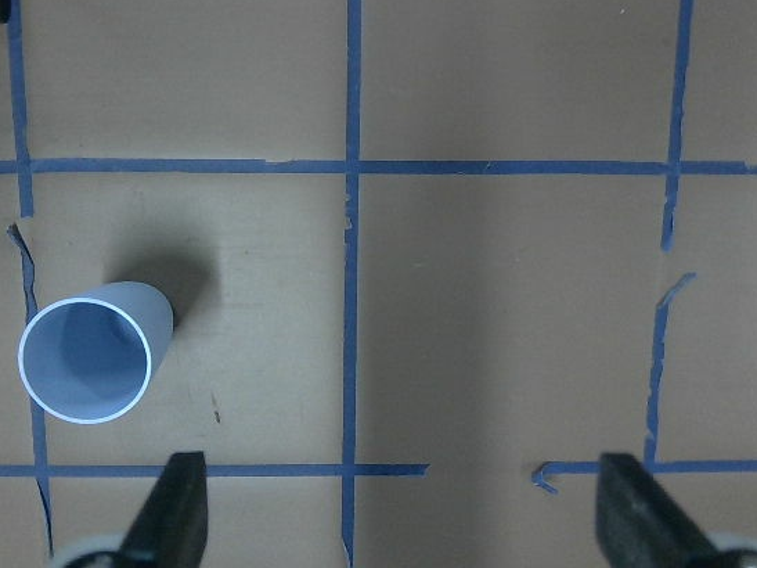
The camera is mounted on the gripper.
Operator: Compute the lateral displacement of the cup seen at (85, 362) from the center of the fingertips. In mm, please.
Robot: About 195 millimetres left, I think.
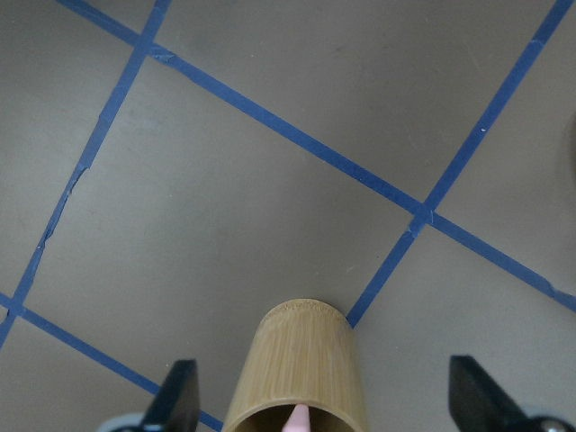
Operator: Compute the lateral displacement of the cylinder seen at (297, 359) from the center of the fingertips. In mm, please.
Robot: About 8 millimetres left, I think.
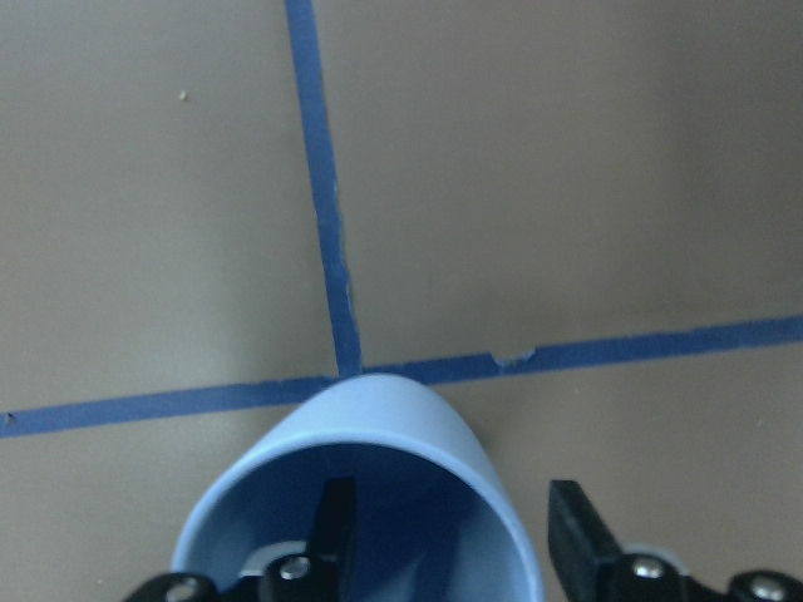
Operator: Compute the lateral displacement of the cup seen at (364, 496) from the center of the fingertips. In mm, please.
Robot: About 29 millimetres left, I think.
